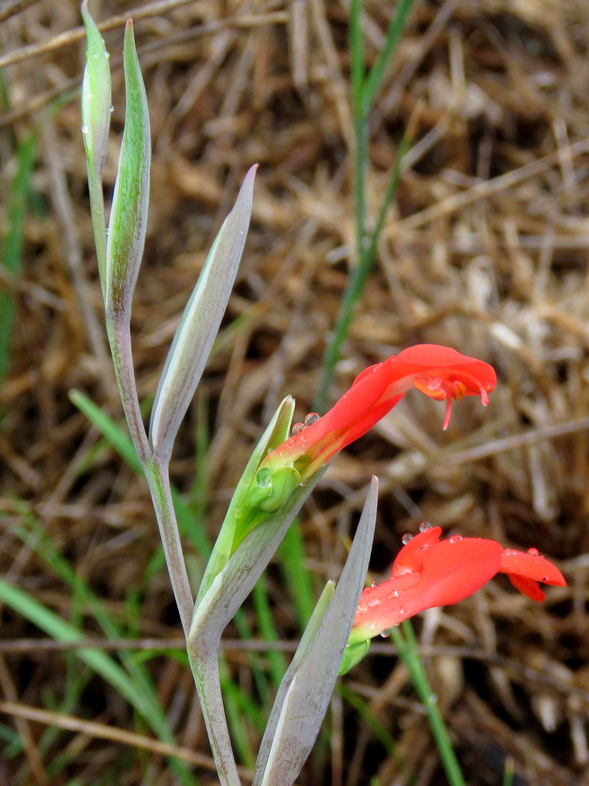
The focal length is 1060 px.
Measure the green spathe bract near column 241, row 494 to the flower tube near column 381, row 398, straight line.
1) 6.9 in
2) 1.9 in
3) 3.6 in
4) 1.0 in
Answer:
4
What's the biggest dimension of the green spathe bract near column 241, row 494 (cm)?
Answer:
3.1 cm
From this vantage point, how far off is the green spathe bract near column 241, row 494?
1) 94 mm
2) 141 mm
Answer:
2
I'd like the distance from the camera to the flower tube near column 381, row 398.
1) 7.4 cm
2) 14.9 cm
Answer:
2
